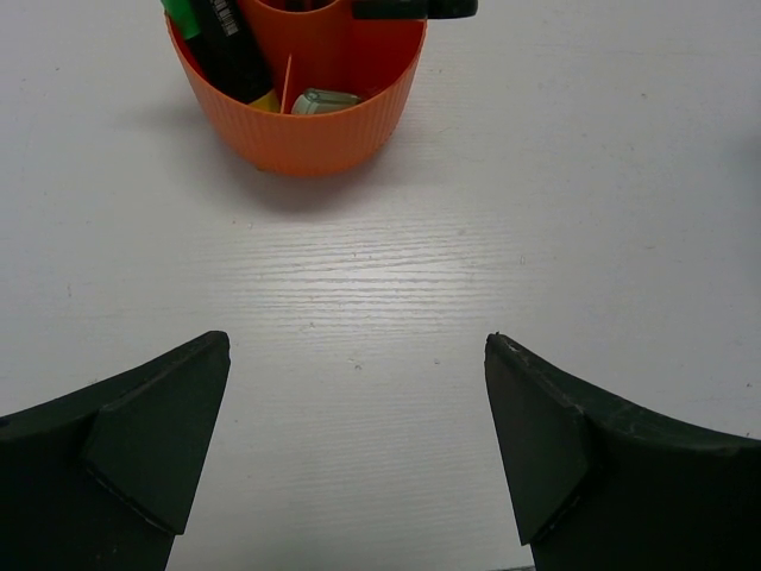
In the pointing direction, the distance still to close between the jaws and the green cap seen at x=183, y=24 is 0.19 meters.
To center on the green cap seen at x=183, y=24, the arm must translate left.
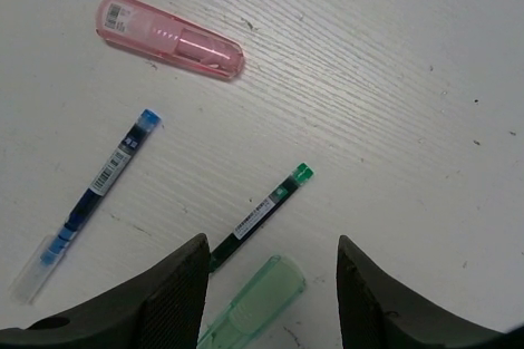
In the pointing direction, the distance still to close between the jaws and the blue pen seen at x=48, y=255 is 0.05 meters.
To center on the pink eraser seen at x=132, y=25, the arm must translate left.
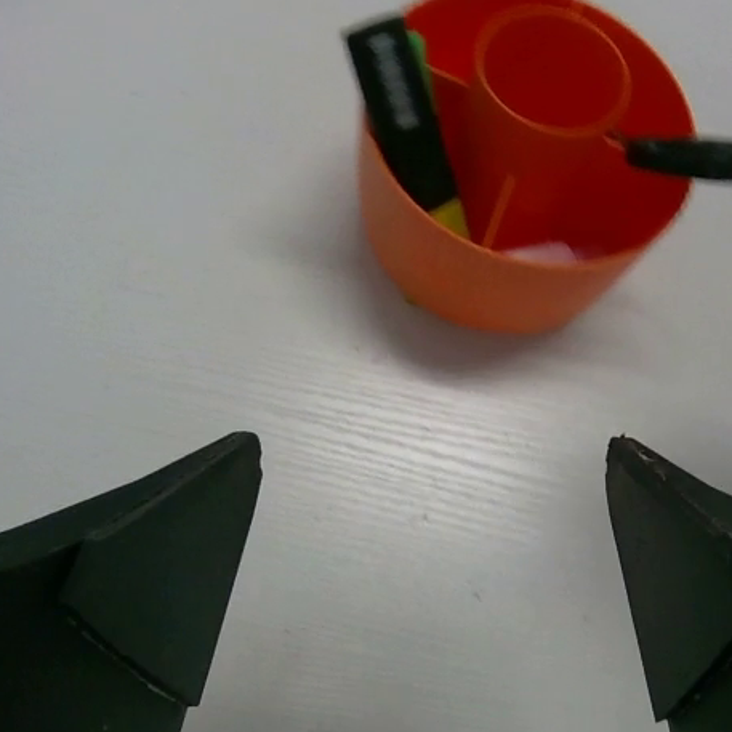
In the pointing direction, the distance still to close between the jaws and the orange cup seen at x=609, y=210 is 0.17 meters.
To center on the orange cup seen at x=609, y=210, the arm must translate right.
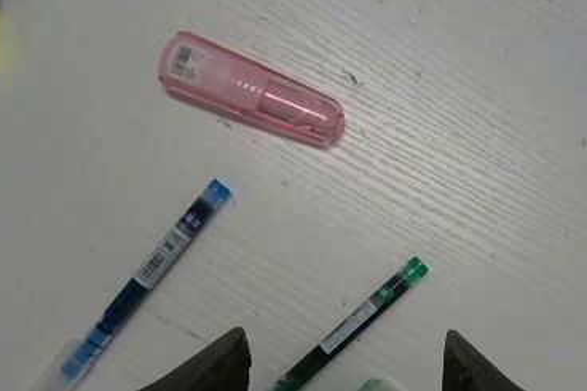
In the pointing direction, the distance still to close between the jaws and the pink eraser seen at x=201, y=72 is 0.16 meters.
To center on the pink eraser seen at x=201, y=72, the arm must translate left.
